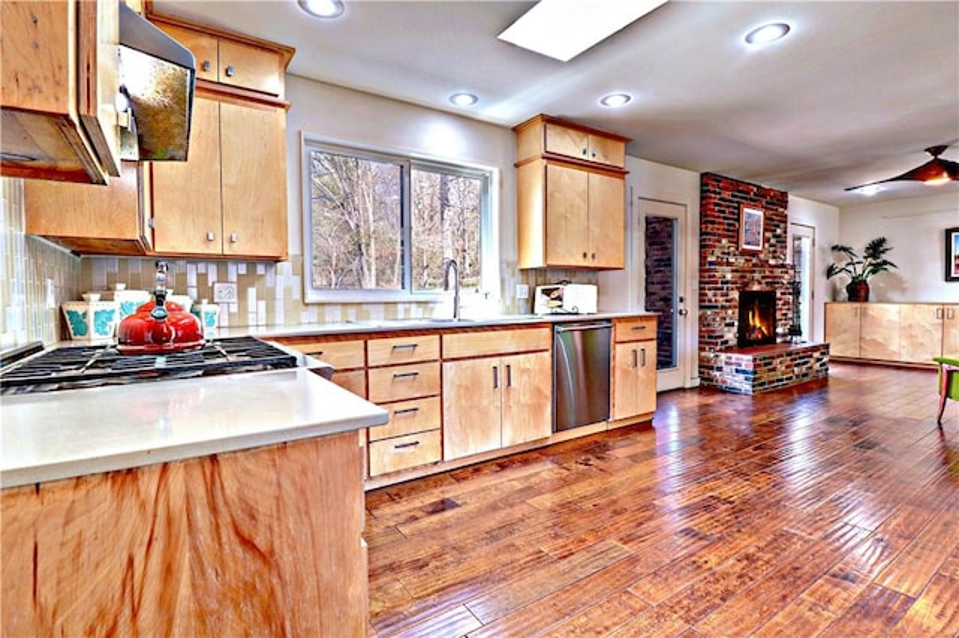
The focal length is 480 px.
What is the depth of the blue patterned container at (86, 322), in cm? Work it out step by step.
Endpoints: (63, 317), (119, 317)
Real span ~ 22.4 cm
Span in pixels = 119 - 63 = 56 px
Depth = focal length * real span / span in pixels = 480 * 22.4 / 56 = 192.0 cm
